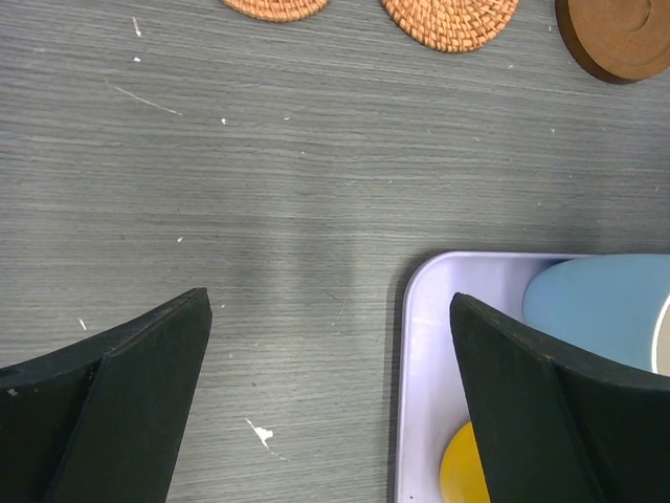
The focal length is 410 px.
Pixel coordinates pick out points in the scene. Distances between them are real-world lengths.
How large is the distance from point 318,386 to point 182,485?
9.8 cm

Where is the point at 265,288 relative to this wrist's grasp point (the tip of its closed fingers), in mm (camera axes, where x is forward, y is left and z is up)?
(97, 40, -4)

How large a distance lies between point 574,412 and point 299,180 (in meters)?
0.200

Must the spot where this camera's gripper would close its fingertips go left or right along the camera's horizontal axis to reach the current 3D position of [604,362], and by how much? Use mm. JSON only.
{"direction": "right", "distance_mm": 59}

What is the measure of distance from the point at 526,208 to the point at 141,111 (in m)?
0.252

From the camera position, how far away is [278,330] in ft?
0.817

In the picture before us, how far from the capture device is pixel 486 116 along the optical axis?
27.5 centimetres

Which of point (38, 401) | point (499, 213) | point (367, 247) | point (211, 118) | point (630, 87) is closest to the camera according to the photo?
point (38, 401)

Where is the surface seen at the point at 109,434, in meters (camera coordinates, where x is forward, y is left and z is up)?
(0.082, 0.046, -0.037)

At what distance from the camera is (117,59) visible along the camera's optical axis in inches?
8.75

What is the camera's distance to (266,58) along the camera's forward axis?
0.788 ft

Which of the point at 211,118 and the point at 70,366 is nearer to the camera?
the point at 70,366

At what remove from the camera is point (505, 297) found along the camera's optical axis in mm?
281

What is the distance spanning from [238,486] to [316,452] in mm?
51

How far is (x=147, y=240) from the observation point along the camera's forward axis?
23.0cm

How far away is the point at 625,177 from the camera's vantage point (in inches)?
11.97

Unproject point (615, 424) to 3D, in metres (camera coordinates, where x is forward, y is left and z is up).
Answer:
(0.062, -0.043, -0.026)

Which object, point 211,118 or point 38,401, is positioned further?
point 211,118

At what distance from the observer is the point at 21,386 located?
0.200 ft

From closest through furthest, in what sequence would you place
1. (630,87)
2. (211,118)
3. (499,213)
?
(211,118) < (499,213) < (630,87)

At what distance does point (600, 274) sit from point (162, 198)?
25.1 cm

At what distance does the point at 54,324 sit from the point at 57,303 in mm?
11

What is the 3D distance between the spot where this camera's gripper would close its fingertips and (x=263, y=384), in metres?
0.124

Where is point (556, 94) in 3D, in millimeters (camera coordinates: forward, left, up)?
(287, -156, 112)

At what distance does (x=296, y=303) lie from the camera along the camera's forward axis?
251 millimetres

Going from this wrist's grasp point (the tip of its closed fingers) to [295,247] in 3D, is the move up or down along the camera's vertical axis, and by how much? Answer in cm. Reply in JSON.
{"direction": "up", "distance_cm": 2.0}
